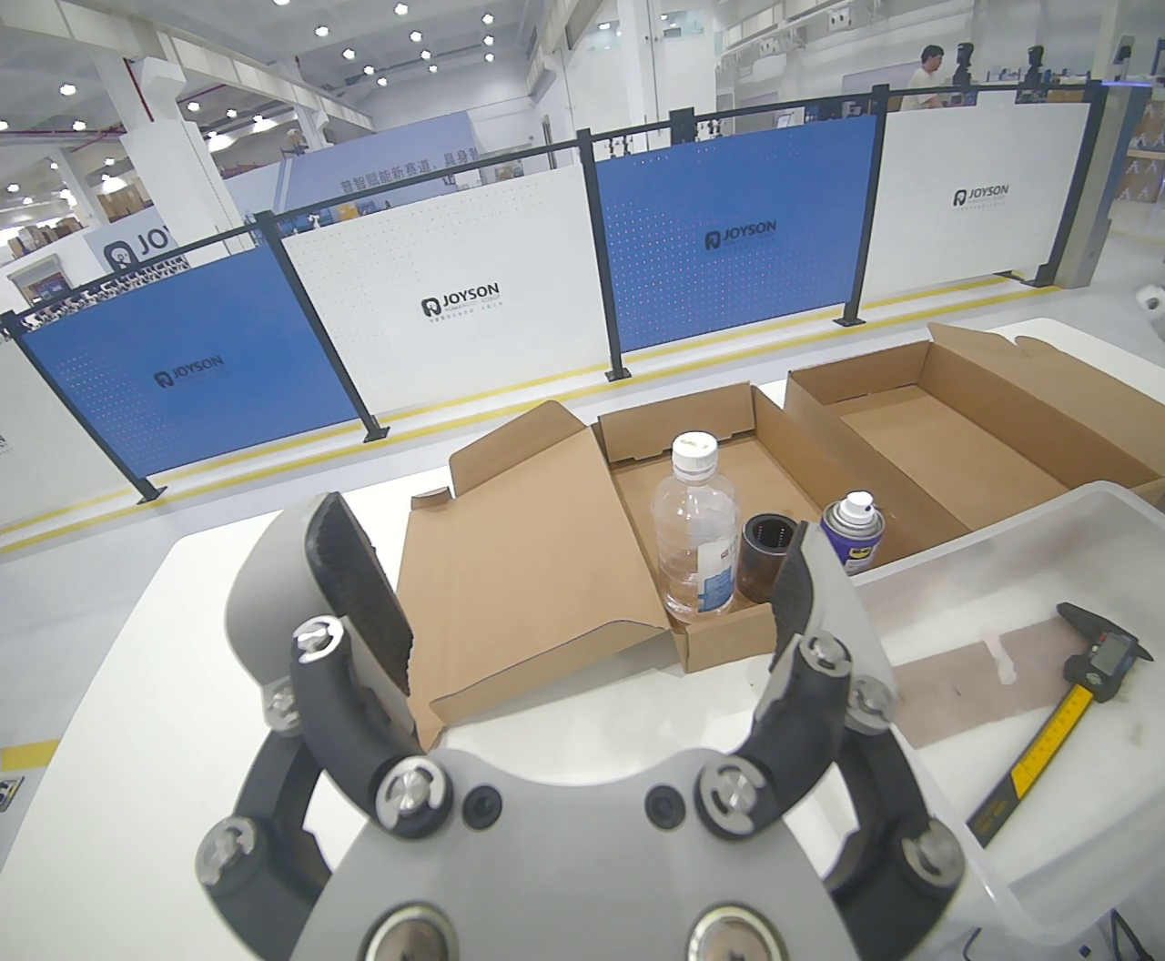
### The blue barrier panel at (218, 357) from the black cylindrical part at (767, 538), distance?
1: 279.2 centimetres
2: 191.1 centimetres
1

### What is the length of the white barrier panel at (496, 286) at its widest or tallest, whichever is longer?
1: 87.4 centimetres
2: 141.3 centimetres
2

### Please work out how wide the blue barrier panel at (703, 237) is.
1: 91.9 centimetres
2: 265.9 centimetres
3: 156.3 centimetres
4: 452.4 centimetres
1

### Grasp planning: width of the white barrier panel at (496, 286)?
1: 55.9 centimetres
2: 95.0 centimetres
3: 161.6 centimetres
2

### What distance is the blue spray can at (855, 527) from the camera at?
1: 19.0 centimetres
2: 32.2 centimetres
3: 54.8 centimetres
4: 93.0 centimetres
2

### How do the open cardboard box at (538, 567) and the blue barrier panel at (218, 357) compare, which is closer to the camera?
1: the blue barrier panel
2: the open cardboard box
2

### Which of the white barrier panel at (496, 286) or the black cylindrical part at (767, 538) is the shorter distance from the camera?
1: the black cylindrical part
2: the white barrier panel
1

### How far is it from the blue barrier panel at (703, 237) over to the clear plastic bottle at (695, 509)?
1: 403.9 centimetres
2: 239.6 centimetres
2

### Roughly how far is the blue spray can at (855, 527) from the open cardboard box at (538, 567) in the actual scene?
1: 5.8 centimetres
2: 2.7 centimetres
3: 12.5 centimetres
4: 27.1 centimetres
4

